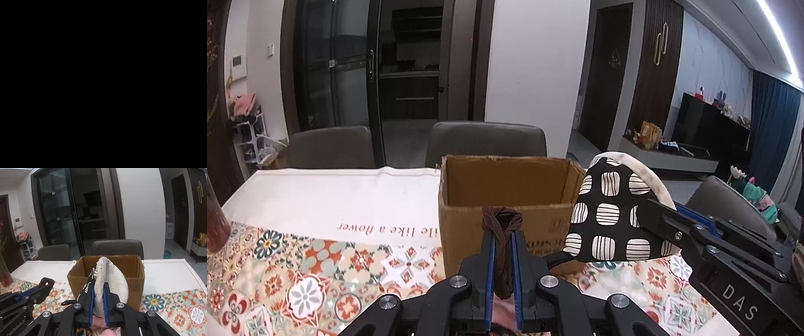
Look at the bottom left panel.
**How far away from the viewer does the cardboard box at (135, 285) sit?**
9.8 inches.

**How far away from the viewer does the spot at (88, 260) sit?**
16.3 inches.

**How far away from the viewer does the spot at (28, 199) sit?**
55.3 inches.

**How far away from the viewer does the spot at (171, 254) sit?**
81.4 inches.

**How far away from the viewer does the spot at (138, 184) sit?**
40.9 inches.

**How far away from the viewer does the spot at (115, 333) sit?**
9.1 inches.

